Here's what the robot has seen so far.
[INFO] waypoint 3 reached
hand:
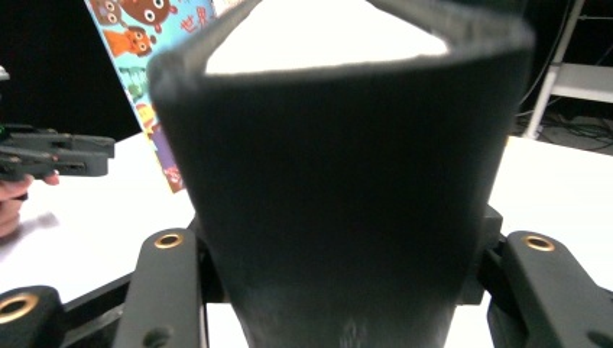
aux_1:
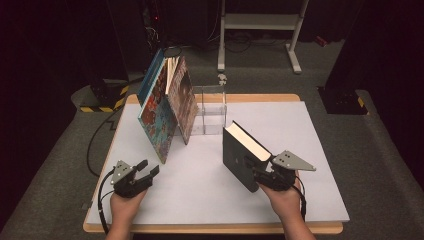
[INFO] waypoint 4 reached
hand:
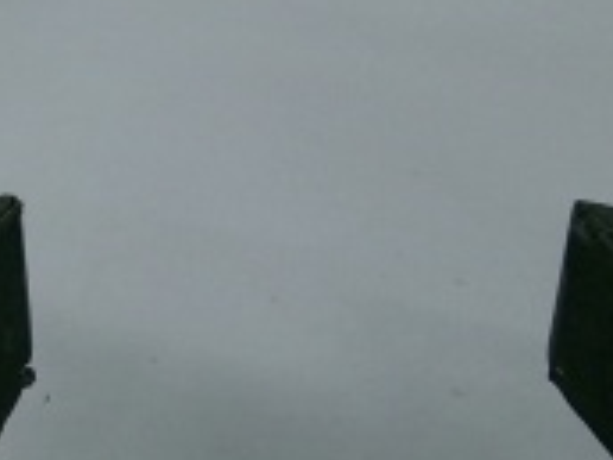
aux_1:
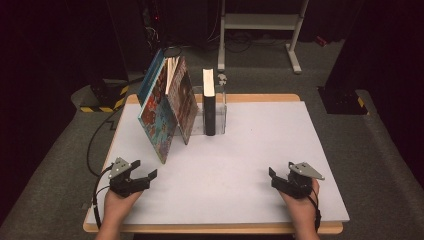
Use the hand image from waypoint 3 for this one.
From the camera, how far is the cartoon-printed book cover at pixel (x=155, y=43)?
318 mm.
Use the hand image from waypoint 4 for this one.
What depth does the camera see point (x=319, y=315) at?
156 mm.
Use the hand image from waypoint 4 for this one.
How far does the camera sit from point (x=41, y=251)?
164 mm.
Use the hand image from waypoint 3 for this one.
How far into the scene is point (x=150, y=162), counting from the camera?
451 mm.
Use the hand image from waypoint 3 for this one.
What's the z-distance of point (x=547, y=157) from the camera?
371 mm.
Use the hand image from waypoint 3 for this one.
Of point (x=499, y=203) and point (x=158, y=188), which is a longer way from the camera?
Point (x=158, y=188).
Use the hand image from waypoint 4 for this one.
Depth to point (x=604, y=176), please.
186 mm.
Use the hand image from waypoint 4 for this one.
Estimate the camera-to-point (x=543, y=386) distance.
148 mm.
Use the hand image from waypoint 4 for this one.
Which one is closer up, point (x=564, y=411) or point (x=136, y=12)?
Point (x=564, y=411).
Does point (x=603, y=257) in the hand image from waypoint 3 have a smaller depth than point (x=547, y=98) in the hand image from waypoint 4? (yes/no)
No.
